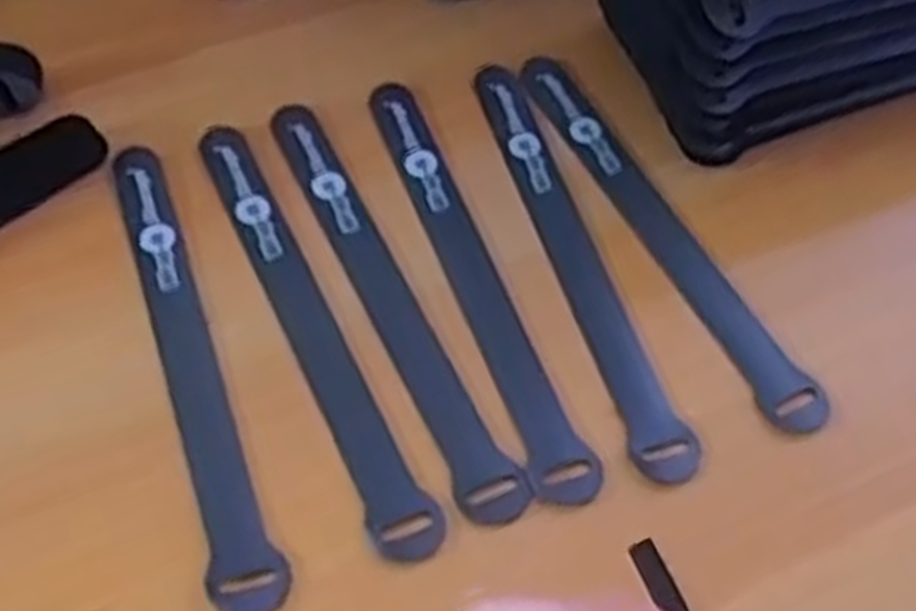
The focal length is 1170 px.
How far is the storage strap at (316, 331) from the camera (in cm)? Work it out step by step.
Endpoints: (208, 130), (423, 559)
True size ≈ 18.0 cm
Apparent size = sqrt((423 - 208)^2 + (559 - 130)^2) = 480 px
Depth = focal length * true size / apparent size = 1170 * 18.0 / 480 = 43.9 cm
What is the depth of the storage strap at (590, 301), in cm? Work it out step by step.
Endpoints: (479, 74), (682, 484)
True size ≈ 18.0 cm
Apparent size = sqrt((682 - 479)^2 + (484 - 74)^2) = 458 px
Depth = focal length * true size / apparent size = 1170 * 18.0 / 458 = 46.0 cm
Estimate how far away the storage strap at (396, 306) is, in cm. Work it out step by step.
Endpoints: (300, 106), (508, 523)
True size ≈ 17.7 cm
Apparent size = sqrt((508 - 300)^2 + (523 - 106)^2) = 466 px
Depth = focal length * true size / apparent size = 1170 * 17.7 / 466 = 44.4 cm
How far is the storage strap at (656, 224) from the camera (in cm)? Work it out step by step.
Endpoints: (535, 57), (815, 432)
True size ≈ 20.0 cm
Apparent size = sqrt((815 - 535)^2 + (432 - 57)^2) = 468 px
Depth = focal length * true size / apparent size = 1170 * 20.0 / 468 = 50.0 cm
